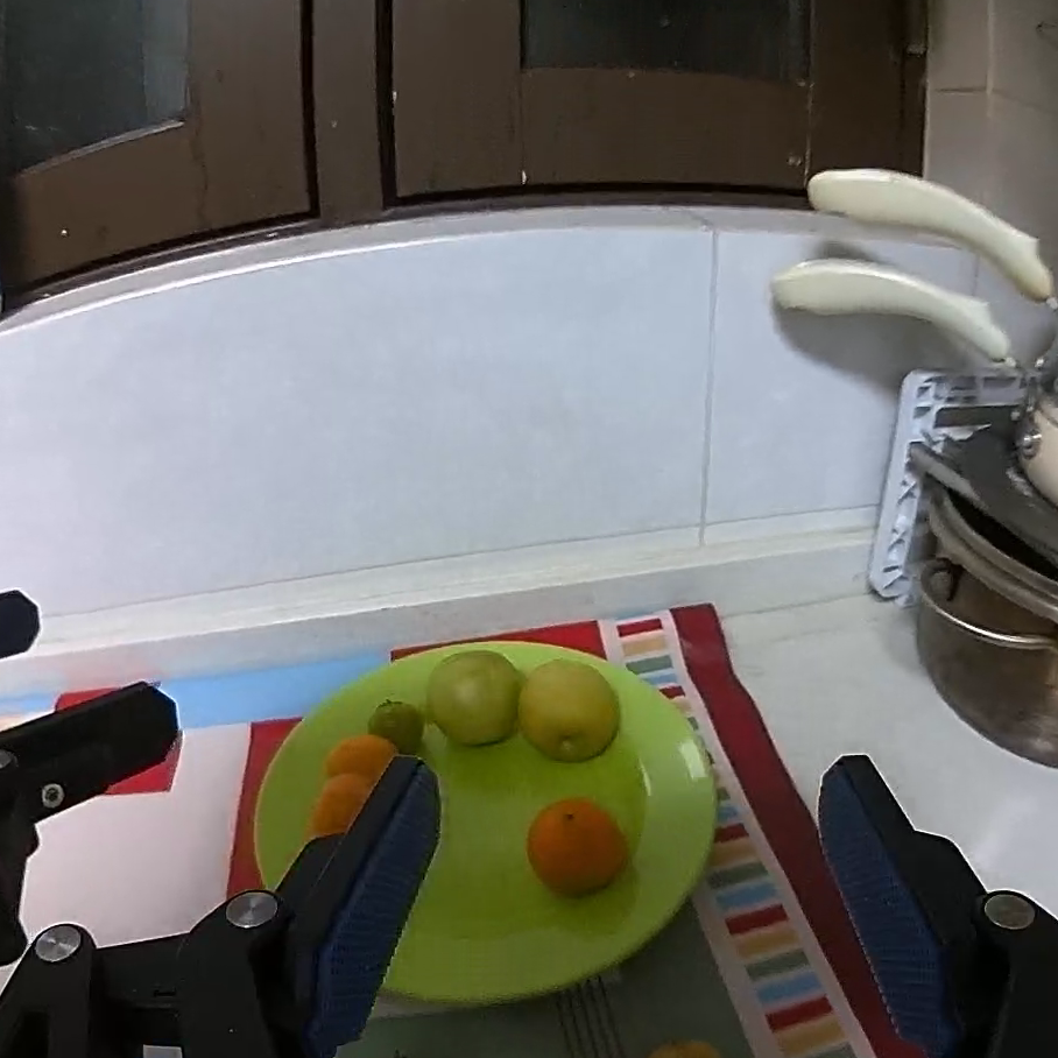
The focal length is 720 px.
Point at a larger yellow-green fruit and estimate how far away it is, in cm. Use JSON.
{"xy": [473, 693], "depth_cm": 34.6}
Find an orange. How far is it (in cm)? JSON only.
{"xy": [576, 846], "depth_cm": 27.9}
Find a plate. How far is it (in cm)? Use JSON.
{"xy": [486, 935], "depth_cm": 26.7}
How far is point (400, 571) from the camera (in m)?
0.415
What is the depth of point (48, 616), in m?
0.360
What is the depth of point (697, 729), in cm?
38.0
